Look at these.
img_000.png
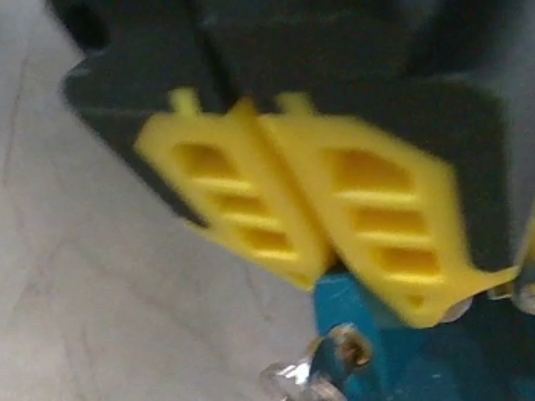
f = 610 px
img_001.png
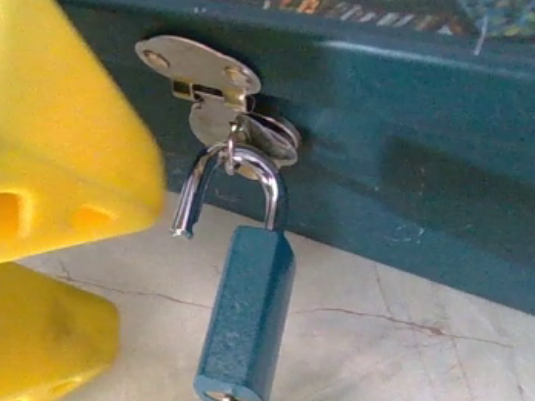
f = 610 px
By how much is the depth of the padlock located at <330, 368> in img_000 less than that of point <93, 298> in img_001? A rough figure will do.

3 centimetres.

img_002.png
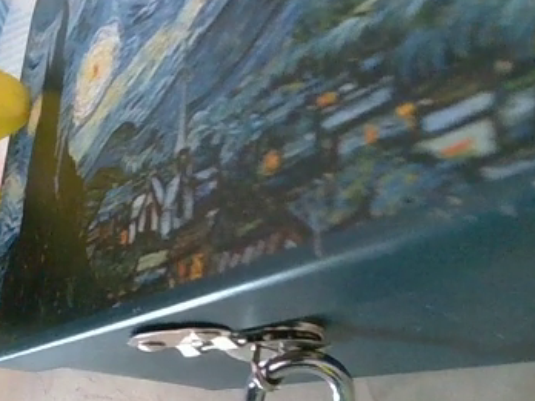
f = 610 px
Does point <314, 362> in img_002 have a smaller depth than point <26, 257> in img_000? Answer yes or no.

Yes.

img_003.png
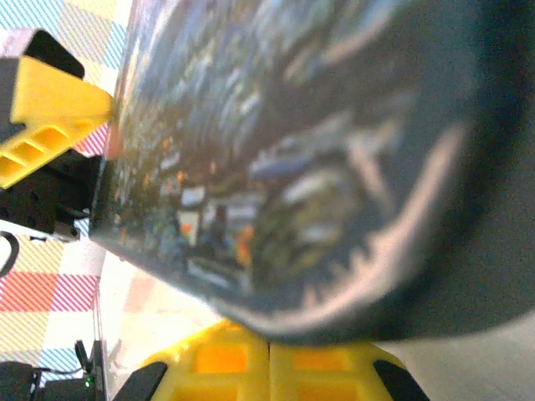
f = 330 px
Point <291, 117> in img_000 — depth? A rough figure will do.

~7 centimetres.

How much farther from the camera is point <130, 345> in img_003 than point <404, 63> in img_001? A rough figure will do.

28 centimetres.

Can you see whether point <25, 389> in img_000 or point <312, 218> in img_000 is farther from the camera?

Point <25, 389> in img_000.

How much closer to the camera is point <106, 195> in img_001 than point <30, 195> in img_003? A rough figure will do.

12 centimetres.

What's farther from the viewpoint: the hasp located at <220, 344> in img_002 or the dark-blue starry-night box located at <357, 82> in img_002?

The hasp.

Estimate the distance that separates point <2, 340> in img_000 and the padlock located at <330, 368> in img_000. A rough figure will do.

~7 centimetres.

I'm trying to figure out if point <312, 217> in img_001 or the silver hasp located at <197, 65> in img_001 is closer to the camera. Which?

The silver hasp located at <197, 65> in img_001.

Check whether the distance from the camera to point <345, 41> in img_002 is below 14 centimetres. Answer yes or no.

Yes.

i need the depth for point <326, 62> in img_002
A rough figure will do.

~8 centimetres.

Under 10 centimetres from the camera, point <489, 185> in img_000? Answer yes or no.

Yes.

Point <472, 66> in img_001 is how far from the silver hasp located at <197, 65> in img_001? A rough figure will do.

~4 centimetres.

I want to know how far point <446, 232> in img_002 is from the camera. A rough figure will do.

~6 centimetres.

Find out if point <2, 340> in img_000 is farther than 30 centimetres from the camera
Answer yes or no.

No.

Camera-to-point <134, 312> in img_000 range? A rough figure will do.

~14 centimetres.

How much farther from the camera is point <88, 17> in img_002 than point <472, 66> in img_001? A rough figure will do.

8 centimetres.

